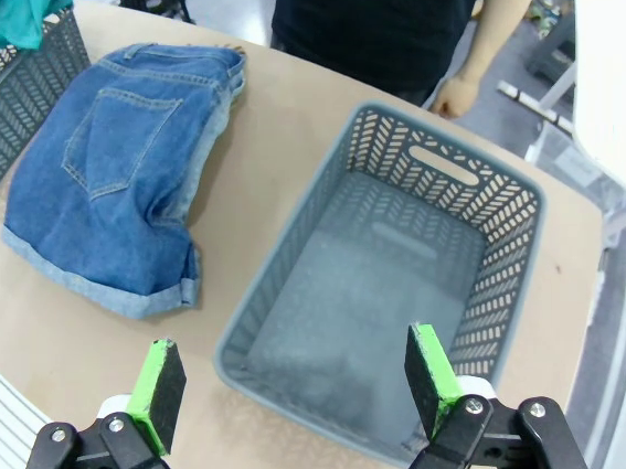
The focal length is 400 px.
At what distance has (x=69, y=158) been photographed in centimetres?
38.2

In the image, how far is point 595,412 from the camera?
124.4cm

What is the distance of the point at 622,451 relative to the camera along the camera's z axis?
1049mm

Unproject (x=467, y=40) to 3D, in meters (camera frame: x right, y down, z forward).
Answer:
(0.845, -1.068, 1.910)

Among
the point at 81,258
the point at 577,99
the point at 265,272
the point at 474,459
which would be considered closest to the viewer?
the point at 474,459

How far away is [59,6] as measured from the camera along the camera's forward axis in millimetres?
398

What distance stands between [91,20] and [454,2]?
633 millimetres

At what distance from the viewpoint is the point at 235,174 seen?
1.603 feet

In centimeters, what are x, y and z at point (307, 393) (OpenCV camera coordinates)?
(-0.6, 16.7, 39.9)

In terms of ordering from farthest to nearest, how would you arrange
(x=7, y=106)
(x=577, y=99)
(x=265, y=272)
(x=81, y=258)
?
1. (x=577, y=99)
2. (x=7, y=106)
3. (x=81, y=258)
4. (x=265, y=272)

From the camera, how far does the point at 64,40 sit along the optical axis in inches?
17.75

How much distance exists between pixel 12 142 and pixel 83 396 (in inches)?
14.55

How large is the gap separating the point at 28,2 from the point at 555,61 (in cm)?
231.6

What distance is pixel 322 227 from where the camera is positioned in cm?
46.7

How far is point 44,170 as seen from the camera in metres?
0.376

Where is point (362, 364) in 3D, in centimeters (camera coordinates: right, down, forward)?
(5.4, 14.0, 41.4)

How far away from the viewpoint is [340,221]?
1.549 feet

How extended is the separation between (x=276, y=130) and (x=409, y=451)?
415 millimetres

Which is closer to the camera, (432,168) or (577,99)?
(432,168)

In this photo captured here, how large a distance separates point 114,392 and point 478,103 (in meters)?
1.879

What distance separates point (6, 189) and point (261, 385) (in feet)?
1.507

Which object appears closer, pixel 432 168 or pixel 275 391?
pixel 275 391

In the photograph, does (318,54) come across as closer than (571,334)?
No
